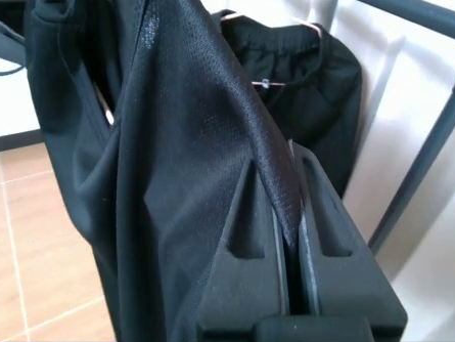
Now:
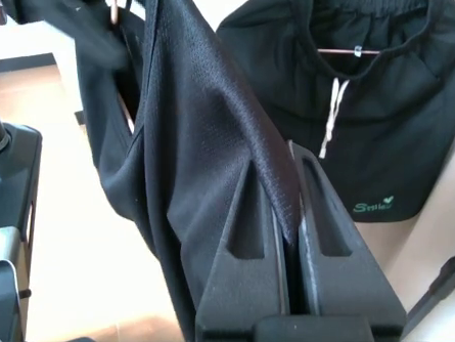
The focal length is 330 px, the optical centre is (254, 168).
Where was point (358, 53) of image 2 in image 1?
[266, 85]
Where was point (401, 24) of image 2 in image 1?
[301, 60]
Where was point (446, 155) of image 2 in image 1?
[348, 172]
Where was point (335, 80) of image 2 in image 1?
hidden
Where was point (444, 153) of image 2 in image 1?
[346, 170]
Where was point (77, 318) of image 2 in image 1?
out of view
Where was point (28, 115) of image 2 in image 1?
out of view
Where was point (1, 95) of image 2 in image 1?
out of view
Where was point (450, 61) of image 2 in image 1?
[343, 93]
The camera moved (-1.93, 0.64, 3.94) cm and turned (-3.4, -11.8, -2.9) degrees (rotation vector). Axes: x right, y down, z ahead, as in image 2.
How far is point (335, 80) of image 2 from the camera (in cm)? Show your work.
Match in image 1: hidden, so can't triangulate
Estimated depth ≈ 55.0 cm
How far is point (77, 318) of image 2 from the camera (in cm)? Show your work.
Match in image 1: out of view, so can't triangulate
Estimated depth ≈ 106.4 cm
